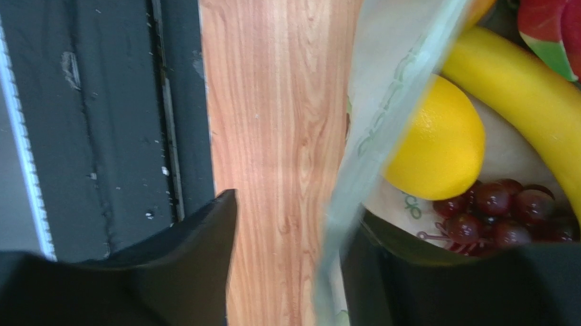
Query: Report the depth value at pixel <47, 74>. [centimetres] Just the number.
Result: 23.5
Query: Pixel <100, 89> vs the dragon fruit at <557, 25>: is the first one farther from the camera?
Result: Yes
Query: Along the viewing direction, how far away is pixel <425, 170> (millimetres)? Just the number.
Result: 179
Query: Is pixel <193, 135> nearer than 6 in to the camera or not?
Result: No
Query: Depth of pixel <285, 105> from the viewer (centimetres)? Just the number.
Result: 22.8
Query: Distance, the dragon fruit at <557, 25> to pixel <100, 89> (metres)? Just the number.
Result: 0.293
